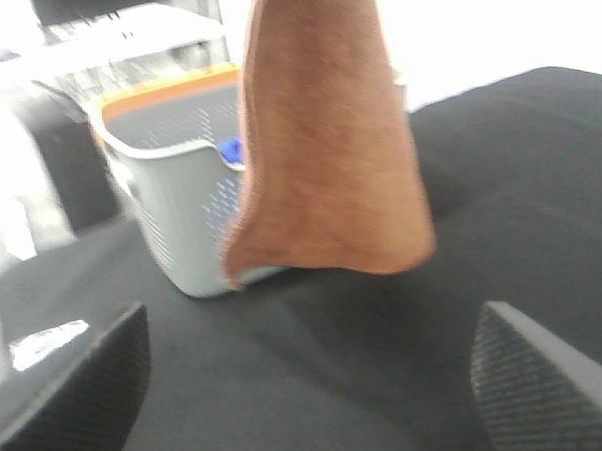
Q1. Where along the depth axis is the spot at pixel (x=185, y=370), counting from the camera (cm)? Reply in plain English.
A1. Around 48.9cm.

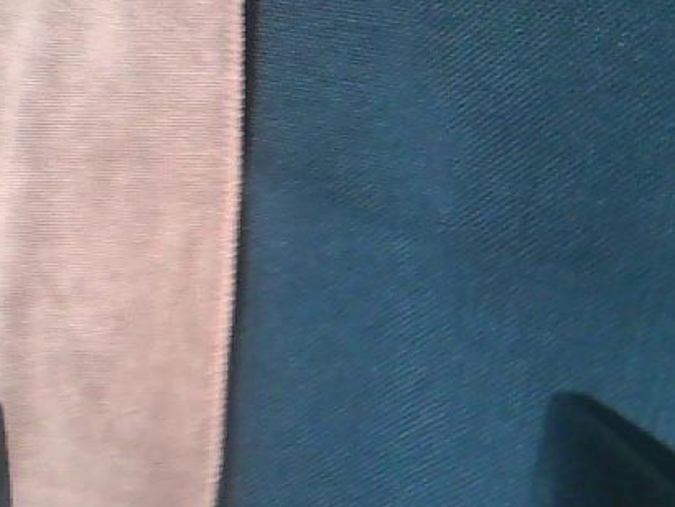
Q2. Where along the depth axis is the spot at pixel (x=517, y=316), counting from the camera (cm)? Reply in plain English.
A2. Around 24.3cm.

